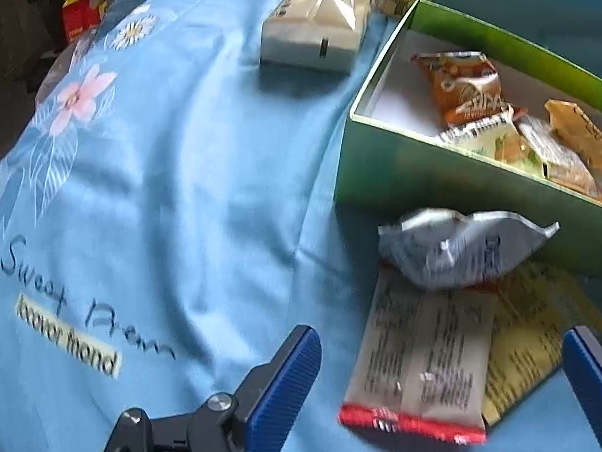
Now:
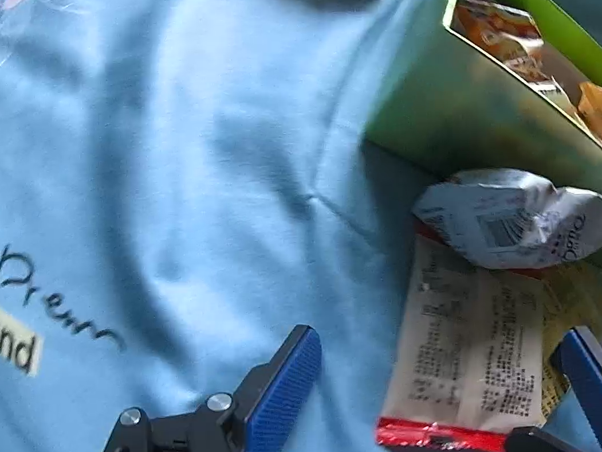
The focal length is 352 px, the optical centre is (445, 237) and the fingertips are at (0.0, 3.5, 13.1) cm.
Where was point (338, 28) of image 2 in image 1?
[312, 114]
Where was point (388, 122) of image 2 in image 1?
[347, 188]
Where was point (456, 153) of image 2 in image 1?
[416, 199]
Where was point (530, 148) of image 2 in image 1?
[472, 184]
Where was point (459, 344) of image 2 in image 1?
[402, 349]
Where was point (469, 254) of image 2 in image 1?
[413, 280]
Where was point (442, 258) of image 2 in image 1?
[396, 285]
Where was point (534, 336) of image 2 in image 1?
[478, 341]
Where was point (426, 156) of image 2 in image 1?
[392, 206]
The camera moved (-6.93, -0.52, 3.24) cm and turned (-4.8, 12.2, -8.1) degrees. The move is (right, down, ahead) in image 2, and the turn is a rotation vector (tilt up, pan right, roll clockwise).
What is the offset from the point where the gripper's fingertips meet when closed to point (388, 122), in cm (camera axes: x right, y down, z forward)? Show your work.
In image 1: (347, 188)
Lens distortion: small
With the camera's turn undone = (347, 188) rotated by (4.8, -12.2, 8.1) degrees = (269, 131)
Disparity in x = 269 − 388 = -119 px
Pixels from centre = 269 − 445 = -176 px
Depth = (focal length × move right − pixels from centre × move ahead) ÷ disparity = (352 × (-6.93) − (-176) × 3.24) ÷ (-119) = (-2439.36 − (-570.24)) ÷ (-119) = -1869.12 ÷ (-119) = 15.7 cm
Right of the camera ≈ -2.7 cm
Down from the camera ≈ -5.4 cm
Offset = (right, down, depth) − fingertips = (-2.7, -5.4, 15.7) − (0.0, 3.5, 13.1) = (-2.7, -8.9, 2.6) cm
Is that point where the fingertips would close? no
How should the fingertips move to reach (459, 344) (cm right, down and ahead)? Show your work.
In image 1: (402, 349)
Lens distortion: small
With the camera's turn undone = (402, 349) rotated by (4.8, -12.2, 8.1) degrees = (311, 310)
Disparity in x = 311 − 459 = -148 px
Pixels from centre = 311 − 445 = -134 px
Depth = (focal length × move right − pixels from centre × move ahead) ÷ disparity = (352 × (-6.93) − (-134) × 3.24) ÷ (-148) = (-2439.36 − (-434.16)) ÷ (-148) = -2005.2 ÷ (-148) = 13.5 cm
Right of the camera ≈ 0.5 cm
Down from the camera ≈ 4.3 cm
Offset = (right, down, depth) − fingertips = (0.5, 4.3, 13.5) − (0.0, 3.5, 13.1) = (0.5, 0.8, 0.4) cm
Is that point where the fingertips would close? yes
